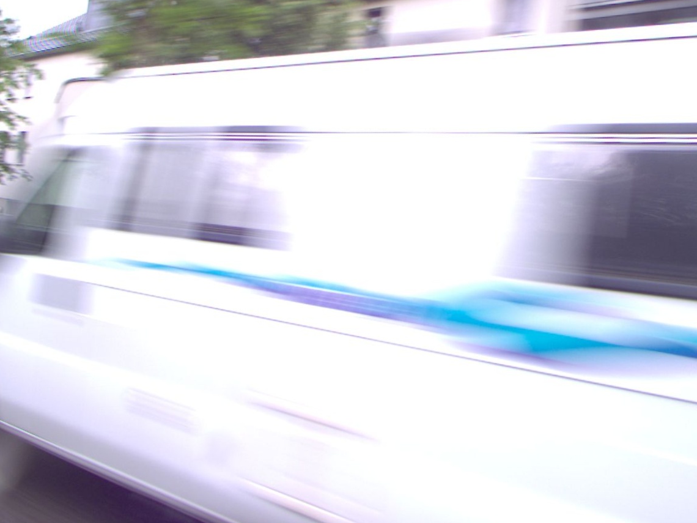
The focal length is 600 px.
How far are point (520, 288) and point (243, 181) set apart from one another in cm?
134

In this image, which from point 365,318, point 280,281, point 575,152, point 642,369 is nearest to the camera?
point 642,369

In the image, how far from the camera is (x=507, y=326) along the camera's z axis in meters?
1.99

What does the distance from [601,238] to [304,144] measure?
203 centimetres

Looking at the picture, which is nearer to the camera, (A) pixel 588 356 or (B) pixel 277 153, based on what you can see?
(A) pixel 588 356

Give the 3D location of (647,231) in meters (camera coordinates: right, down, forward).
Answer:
(1.70, -0.17, 3.49)

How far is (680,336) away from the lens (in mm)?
1787

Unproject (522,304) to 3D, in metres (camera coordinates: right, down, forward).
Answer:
(0.57, 0.13, 1.98)

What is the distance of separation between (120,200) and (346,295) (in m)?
1.44

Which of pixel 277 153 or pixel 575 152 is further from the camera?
pixel 277 153

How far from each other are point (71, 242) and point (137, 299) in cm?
59

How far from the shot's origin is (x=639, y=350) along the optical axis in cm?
183

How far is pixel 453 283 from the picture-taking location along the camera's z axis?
2133mm

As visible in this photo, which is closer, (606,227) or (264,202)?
(264,202)

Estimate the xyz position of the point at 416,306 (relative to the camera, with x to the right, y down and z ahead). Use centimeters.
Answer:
(24, 15, 216)

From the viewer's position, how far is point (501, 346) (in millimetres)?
1989

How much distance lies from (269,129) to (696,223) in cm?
242

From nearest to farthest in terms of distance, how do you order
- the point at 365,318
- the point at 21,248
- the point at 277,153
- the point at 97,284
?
1. the point at 365,318
2. the point at 277,153
3. the point at 97,284
4. the point at 21,248

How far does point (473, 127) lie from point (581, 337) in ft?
2.68

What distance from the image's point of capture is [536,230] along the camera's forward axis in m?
2.01

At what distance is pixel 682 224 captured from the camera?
11.2 feet

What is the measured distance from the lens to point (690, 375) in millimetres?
1746

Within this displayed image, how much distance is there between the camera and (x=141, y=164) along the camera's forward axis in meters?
3.05
